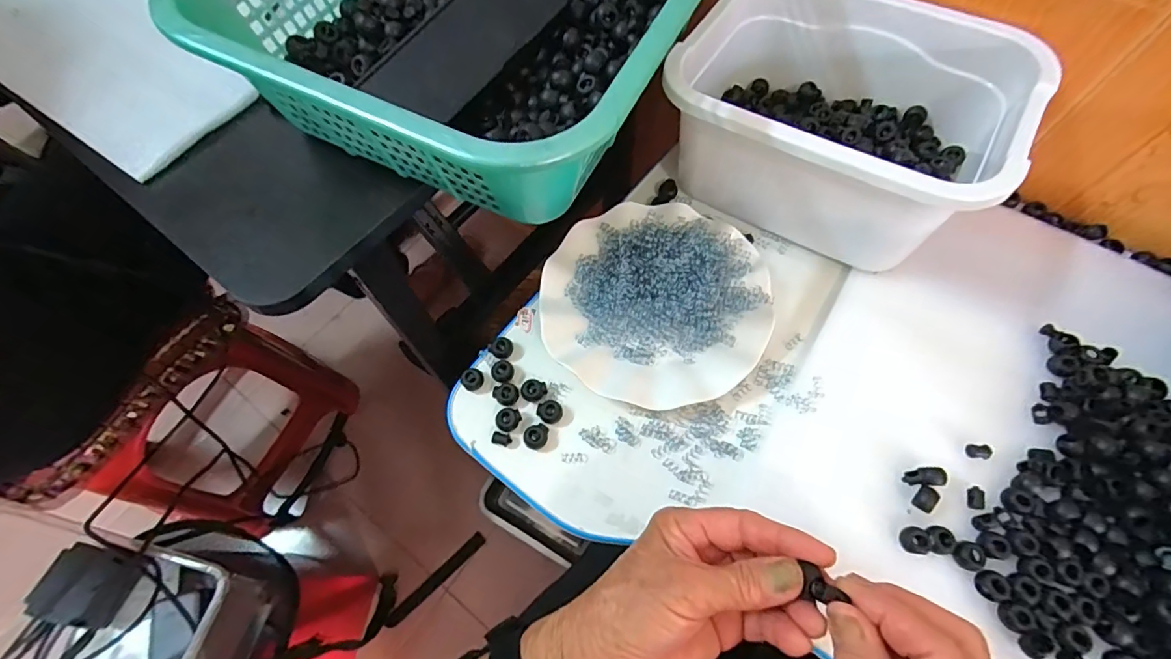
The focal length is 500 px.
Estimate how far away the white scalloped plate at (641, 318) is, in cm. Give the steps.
Endpoints: (538, 310), (774, 310)
Physical span ~ 19.5 cm
Span in pixels = 774 - 538 = 236 px
Depth = focal length * physical span / span in pixels = 500 * 19.5 / 236 = 41.3 cm
